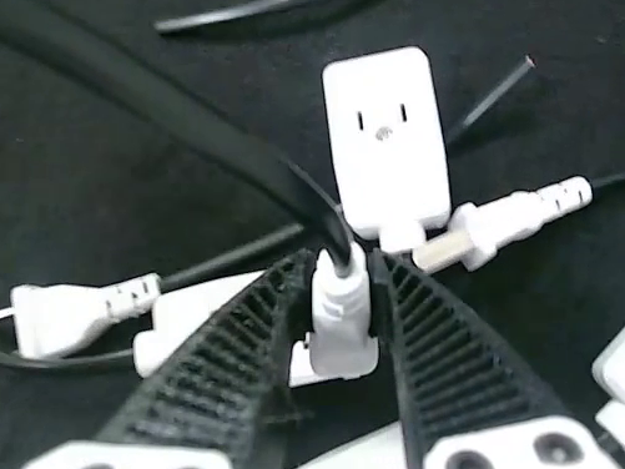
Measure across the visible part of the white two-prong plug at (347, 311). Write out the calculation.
Actual size ≈ 1.2 cm
Endpoints: (312, 317), (369, 309)
Size in pixels = √((369 - 312)² + (317 - 309)²) = 58 px
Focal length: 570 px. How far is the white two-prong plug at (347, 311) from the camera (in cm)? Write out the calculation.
Distance from the camera = focal length · actual size / size in pixels = 570 · 1.2 / 58 = 11.8 cm
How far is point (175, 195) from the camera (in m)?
0.181
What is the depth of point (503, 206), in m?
0.148
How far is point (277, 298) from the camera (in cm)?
11.4
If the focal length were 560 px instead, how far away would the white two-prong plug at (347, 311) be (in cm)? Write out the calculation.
Distance from the camera = focal length · actual size / size in pixels = 560 · 1.2 / 58 = 11.6 cm
